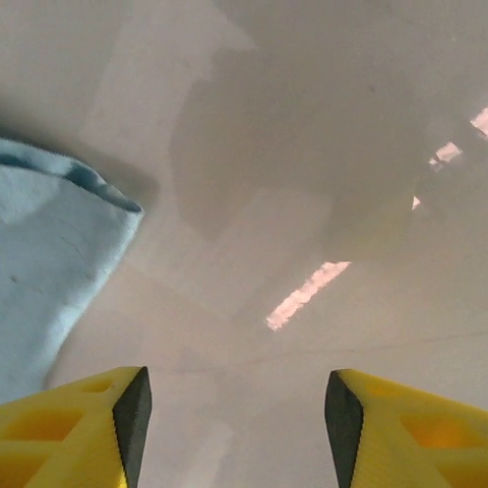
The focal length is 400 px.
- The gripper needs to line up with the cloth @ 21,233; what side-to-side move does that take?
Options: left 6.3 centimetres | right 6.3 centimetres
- left 6.3 centimetres
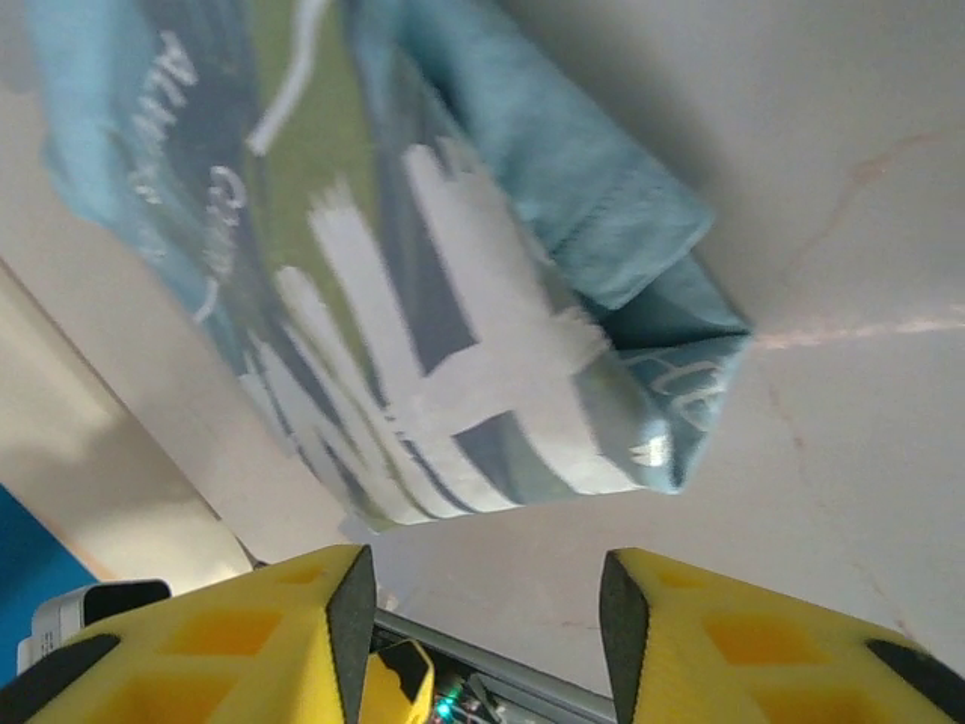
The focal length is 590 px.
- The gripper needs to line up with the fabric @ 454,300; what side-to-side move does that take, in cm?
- Left 0.8 centimetres.
